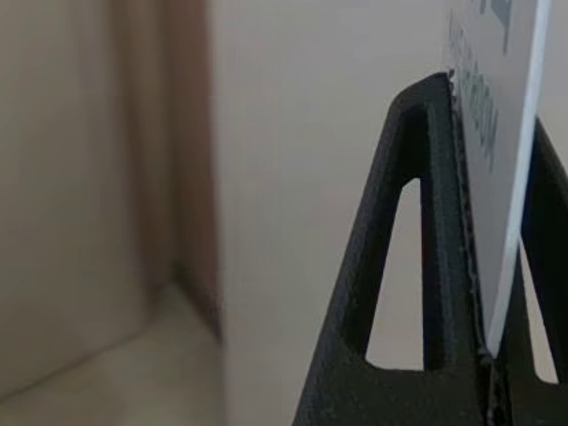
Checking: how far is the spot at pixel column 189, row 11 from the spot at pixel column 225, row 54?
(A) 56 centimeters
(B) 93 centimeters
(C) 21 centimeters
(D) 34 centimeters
(D)

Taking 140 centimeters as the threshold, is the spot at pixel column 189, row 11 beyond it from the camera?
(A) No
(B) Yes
(A)

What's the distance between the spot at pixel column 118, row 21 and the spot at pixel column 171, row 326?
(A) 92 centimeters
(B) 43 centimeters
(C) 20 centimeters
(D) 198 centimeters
(B)

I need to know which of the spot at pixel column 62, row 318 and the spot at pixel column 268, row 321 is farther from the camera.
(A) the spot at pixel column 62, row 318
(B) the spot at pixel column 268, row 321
(A)

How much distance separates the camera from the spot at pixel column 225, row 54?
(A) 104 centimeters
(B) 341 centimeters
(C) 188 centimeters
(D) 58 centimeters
(D)

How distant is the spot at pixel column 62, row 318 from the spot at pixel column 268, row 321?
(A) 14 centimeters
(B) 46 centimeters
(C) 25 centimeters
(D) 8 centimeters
(B)

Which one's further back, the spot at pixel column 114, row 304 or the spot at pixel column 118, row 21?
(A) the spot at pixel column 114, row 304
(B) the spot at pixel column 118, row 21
(A)

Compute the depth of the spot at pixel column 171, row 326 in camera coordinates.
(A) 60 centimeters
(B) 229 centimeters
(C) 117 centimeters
(C)

